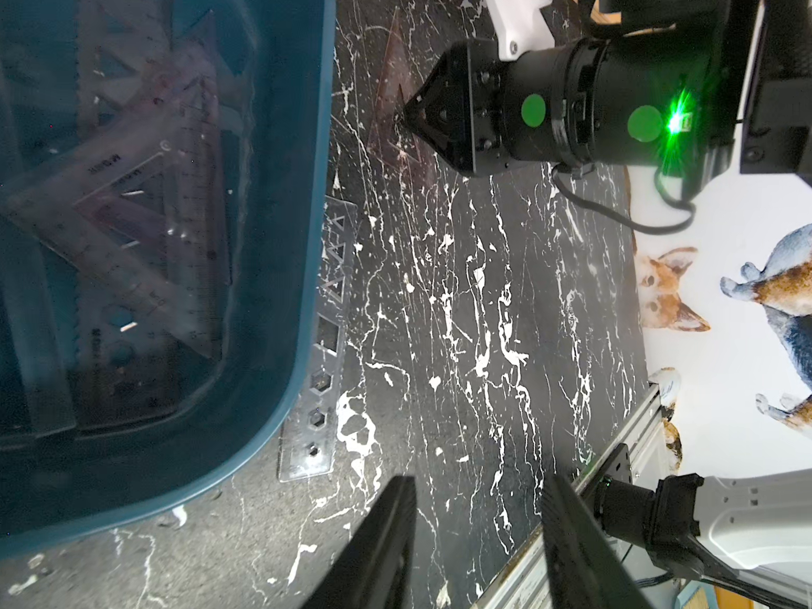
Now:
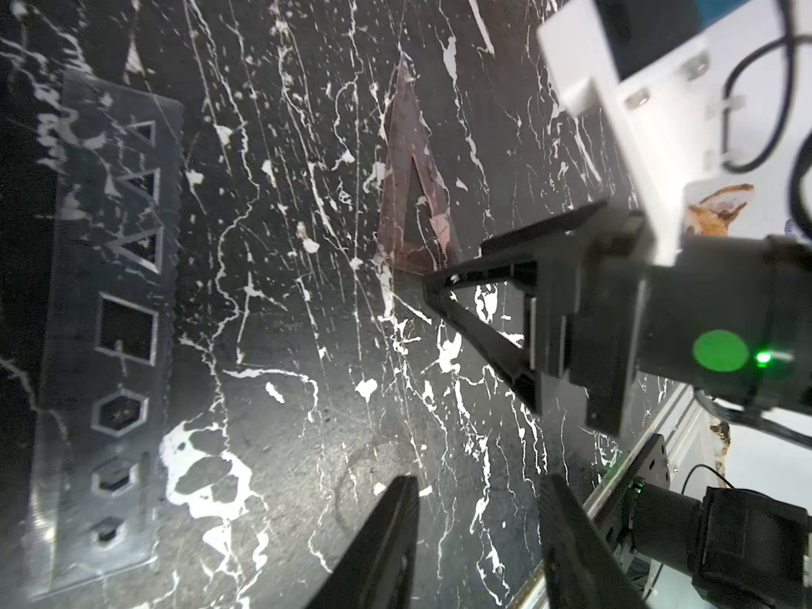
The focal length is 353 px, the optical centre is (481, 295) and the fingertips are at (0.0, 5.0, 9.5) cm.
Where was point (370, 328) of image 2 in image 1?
[438, 343]
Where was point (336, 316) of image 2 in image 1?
[421, 333]
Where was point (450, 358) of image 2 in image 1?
[482, 367]
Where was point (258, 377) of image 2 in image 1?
[381, 368]
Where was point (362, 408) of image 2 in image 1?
[432, 395]
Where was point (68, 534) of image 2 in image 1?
[297, 448]
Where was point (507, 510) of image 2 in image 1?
[514, 483]
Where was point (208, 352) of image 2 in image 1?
[359, 350]
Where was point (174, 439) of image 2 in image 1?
[342, 401]
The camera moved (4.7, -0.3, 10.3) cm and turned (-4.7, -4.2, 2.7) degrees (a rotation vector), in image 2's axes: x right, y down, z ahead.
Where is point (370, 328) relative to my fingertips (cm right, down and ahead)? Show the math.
Same point in image 1: (438, 343)
Lens distortion: small
With the camera's turn undone = (438, 343) rotated by (4.7, 4.2, -2.7) degrees = (466, 315)
Disparity in x = 466 - 370 = 96 px
Pixels from centre = 466 - 481 = -15 px
Depth = (focal length * move right - pixels from centre * move ahead) / disparity = (353 * 4.7 - (-15) * 10.3) / 96 = (1659.1 - (-154.5)) / 96 = 1813.6 / 96 = 18.9 cm
Right of the camera = (x - centre x) * depth / focal length = (370 - 481) * 18.9 / 353 = -5.9 cm
Down from the camera = (y - centre y) * depth / focal length = (328 - 295) * 18.9 / 353 = 1.8 cm
Offset = (right, down, depth) - fingertips = (-5.9, 1.8, 18.9) - (0.0, 5.0, 9.5) = (-5.9, -3.2, 9.4) cm
Between the fingers? no
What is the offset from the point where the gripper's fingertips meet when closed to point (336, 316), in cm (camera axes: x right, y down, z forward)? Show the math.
Same point in image 1: (421, 333)
Lens distortion: small
With the camera's turn undone = (421, 333) rotated by (4.7, 4.2, -2.7) degrees = (449, 306)
Disparity in x = 449 - 336 = 113 px
Pixels from centre = 449 - 481 = -32 px
Depth = (focal length * move right - pixels from centre * move ahead) / disparity = (353 * 4.7 - (-32) * 10.3) / 113 = (1659.1 - (-329.6)) / 113 = 1988.7 / 113 = 17.6 cm
Right of the camera = (x - centre x) * depth / focal length = (336 - 481) * 17.6 / 353 = -7.2 cm
Down from the camera = (y - centre y) * depth / focal length = (316 - 295) * 17.6 / 353 = 1.0 cm
Offset = (right, down, depth) - fingertips = (-7.2, 1.0, 17.6) - (0.0, 5.0, 9.5) = (-7.2, -4.0, 8.1) cm
Between the fingers? no
